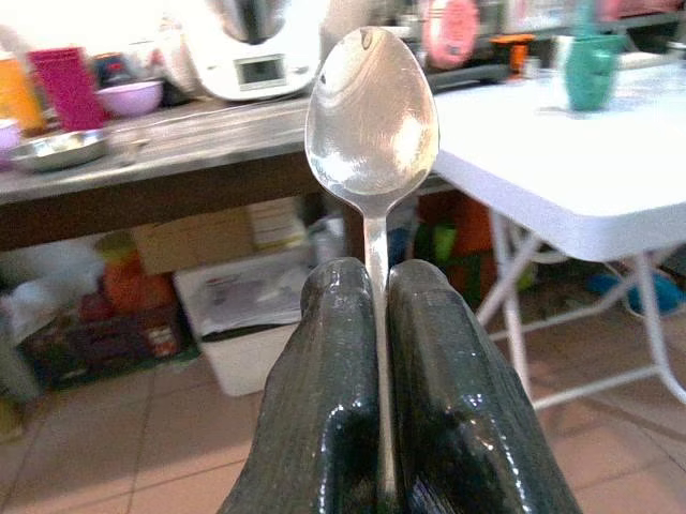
<question>distance from camera to the spoon at (x=371, y=112)?</question>
<answer>123mm</answer>
<question>Okay, pixel (x=176, y=289) versus pixel (x=466, y=66): which one's closer to the camera?</question>
<answer>Pixel (x=466, y=66)</answer>
<question>Please give distance of the spoon at (x=371, y=112) from pixel (x=181, y=93).</question>
<answer>1130mm</answer>
<question>In this picture, how far from the camera is pixel (x=423, y=349)?</question>
<answer>65mm</answer>
<question>Say which is more distant from the camera: pixel (x=288, y=266) or pixel (x=541, y=229).</question>
<answer>Pixel (x=288, y=266)</answer>
<question>i need the depth for pixel (x=181, y=93)</question>
<answer>1109mm</answer>
